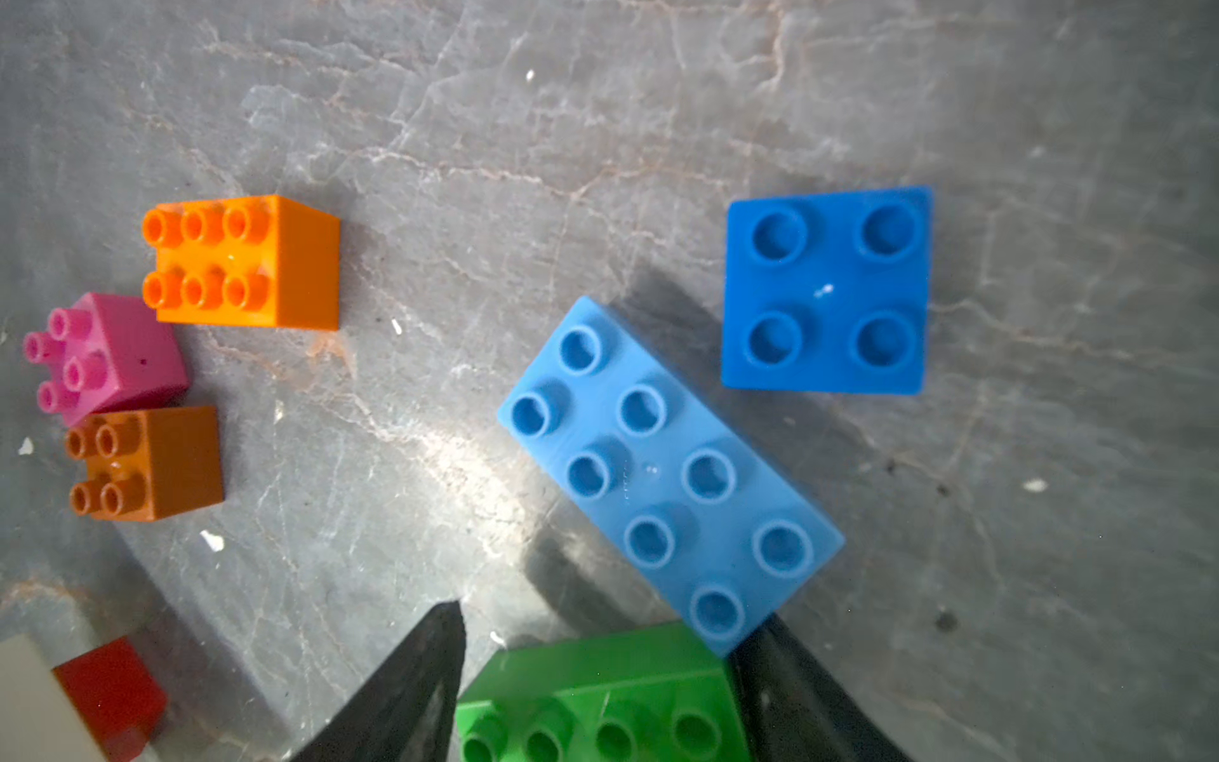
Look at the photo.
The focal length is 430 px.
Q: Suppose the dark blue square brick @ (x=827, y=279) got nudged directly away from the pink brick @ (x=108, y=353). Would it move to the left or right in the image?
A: right
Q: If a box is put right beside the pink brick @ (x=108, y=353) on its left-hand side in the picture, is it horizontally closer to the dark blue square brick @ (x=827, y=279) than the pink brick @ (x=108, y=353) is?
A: no
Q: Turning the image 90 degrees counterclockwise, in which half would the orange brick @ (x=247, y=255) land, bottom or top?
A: bottom
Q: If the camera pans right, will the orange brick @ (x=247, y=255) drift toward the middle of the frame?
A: no
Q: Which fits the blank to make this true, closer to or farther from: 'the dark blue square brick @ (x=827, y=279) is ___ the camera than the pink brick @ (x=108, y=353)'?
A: closer to
